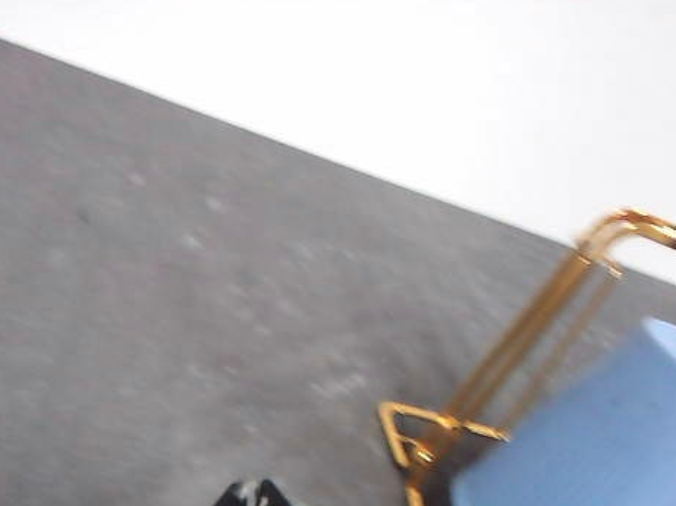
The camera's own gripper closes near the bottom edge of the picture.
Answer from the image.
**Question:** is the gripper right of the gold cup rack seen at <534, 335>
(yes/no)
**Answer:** No.

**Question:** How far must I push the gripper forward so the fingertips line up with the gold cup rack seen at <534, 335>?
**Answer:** Approx. 0.181 meters.

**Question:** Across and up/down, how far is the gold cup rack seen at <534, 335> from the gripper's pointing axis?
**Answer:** Right by 0.128 meters; down by 0.032 meters.

